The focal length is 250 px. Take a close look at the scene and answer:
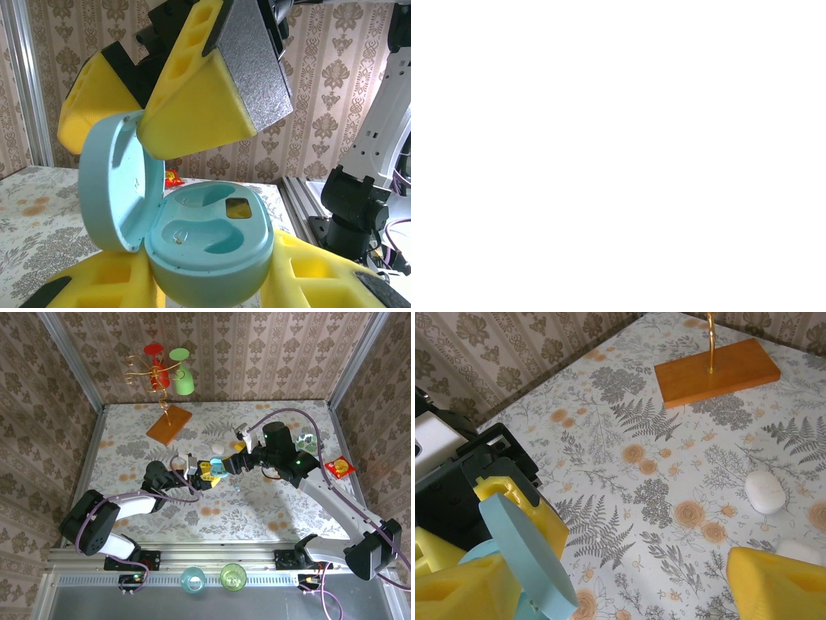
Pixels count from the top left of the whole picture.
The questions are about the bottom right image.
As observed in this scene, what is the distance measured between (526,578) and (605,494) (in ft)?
1.107

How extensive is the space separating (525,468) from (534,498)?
46 mm

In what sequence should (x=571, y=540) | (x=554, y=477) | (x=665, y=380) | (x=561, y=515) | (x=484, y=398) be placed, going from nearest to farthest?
(x=571, y=540)
(x=561, y=515)
(x=554, y=477)
(x=665, y=380)
(x=484, y=398)

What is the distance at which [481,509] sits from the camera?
0.304 feet

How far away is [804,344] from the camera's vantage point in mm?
486

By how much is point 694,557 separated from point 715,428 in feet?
0.736

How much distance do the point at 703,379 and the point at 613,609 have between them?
42.6cm

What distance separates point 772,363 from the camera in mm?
461

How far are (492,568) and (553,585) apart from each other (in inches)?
0.81

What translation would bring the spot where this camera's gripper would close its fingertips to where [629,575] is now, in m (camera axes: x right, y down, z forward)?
(0.008, 0.114, 0.246)

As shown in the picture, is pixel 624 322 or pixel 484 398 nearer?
pixel 484 398

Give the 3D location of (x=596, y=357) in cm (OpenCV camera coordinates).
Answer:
(-6.8, -28.1, 65.1)

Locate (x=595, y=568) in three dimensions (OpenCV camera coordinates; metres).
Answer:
(-0.038, 0.146, 0.356)

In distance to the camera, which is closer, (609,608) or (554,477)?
(609,608)

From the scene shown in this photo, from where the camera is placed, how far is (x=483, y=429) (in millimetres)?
607

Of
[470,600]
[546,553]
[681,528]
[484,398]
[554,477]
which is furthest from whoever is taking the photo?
[484,398]

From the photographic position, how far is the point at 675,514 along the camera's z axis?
370 millimetres

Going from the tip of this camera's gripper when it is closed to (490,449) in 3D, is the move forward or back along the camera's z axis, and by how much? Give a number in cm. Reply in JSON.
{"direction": "forward", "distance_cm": 6.0}

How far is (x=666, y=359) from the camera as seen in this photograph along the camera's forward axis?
0.575 metres

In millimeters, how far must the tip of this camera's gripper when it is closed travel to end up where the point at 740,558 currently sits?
40

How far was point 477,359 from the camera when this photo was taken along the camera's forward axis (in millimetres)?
603

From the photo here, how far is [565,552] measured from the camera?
1.251ft

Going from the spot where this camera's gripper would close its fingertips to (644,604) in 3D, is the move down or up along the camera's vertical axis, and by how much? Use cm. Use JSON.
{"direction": "down", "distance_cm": 14.1}

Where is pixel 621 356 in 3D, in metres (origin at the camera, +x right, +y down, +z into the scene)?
(-0.001, -0.273, 0.625)

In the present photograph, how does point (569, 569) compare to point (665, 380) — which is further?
point (665, 380)

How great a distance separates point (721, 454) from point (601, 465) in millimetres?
205

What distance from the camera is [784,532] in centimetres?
32.0
